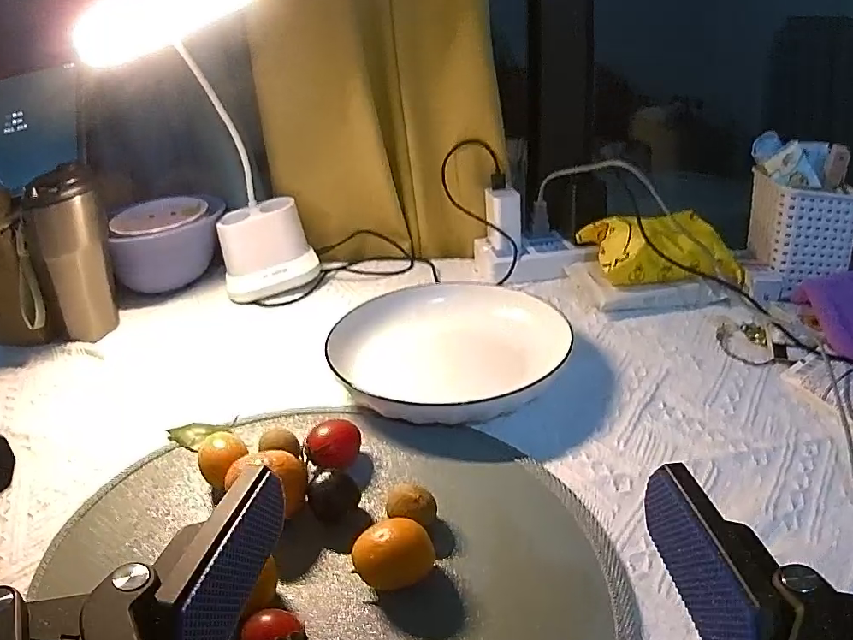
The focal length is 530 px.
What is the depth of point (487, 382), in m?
0.365
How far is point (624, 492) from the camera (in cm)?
27.1
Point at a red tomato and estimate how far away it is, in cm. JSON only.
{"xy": [335, 442], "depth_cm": 28.2}
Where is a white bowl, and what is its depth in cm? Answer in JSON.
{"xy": [445, 353], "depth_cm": 39.7}
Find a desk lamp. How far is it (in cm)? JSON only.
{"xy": [145, 17], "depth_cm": 31.1}
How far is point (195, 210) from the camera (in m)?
0.550
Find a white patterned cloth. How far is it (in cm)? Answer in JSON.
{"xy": [649, 392], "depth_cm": 35.1}
